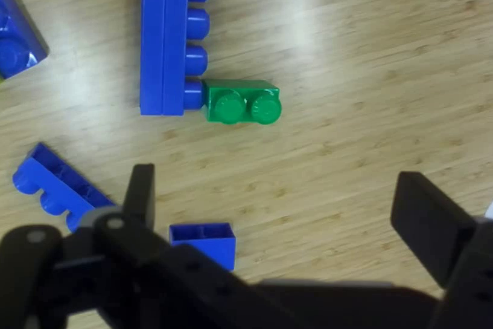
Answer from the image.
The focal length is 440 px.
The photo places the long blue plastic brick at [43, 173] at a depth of 38.9 cm.
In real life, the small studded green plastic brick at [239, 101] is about 6.6 cm long.
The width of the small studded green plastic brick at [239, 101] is 3.9 cm.
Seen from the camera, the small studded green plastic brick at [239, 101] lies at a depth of 37.2 cm.
